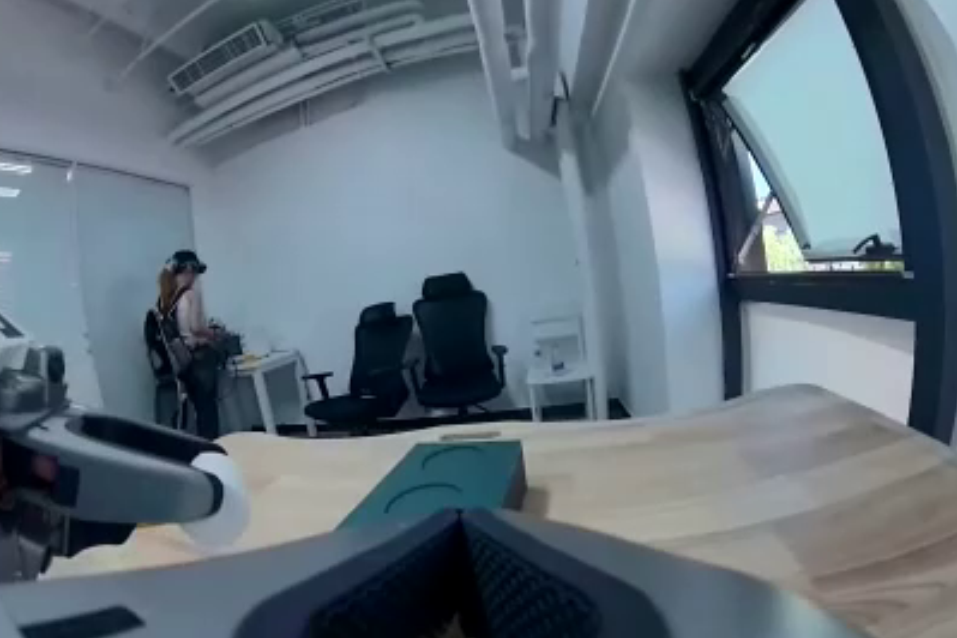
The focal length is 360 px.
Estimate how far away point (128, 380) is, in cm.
207.2
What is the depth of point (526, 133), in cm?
228.7
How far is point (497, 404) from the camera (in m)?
2.66
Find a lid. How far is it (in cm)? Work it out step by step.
Position in the image: (442, 485)
Opposite edges: (375, 487), (525, 467)
Apparent size = sqrt((525 - 375)^2 + (487 - 467)^2) = 151 px
Real size: about 17.0 cm
Depth = focal length * real size / apparent size = 360 * 17.0 / 151 = 40.5 cm
